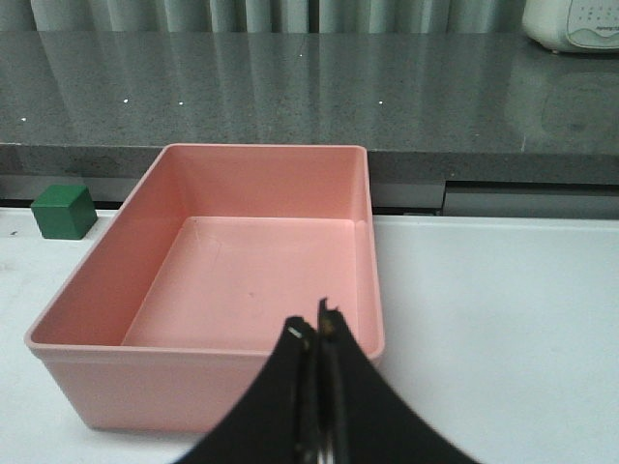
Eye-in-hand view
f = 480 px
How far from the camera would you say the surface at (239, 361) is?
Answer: 0.309 meters.
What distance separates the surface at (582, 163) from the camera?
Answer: 0.565 meters.
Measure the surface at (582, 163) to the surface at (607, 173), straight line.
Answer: 0.034 meters.
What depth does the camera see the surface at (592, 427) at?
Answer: 0.369 meters.
